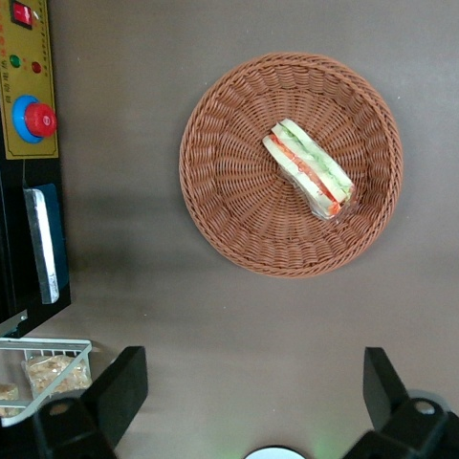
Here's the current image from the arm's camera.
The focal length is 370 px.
> Determine if the red button sits right or left of the basket near (226, 191) in the picture.
Left
> Vertical direction only, in the image: which way is the basket near (226, 191) from the red button, up or down?
Down
> Please say whether the red button appears left or right of the sandwich in the photo.
Left
> Is the basket near (226, 191) narrow enough to fit between fingers with a 100 millimeters opening?
No
